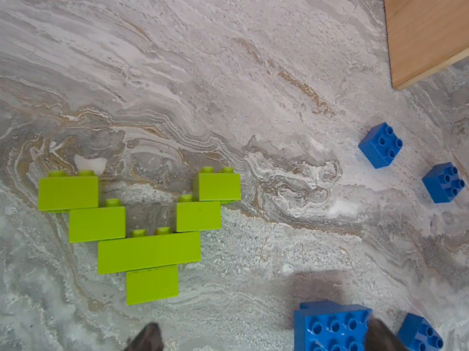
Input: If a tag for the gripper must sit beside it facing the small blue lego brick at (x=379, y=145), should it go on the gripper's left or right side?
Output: Right.
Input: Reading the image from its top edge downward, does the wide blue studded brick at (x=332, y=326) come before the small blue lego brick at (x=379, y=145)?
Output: No.
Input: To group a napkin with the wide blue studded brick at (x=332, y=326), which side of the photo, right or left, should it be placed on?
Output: Right.
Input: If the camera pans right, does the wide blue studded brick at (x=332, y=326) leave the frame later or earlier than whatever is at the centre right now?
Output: Later.
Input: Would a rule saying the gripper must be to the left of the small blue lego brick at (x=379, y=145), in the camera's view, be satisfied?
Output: Yes.
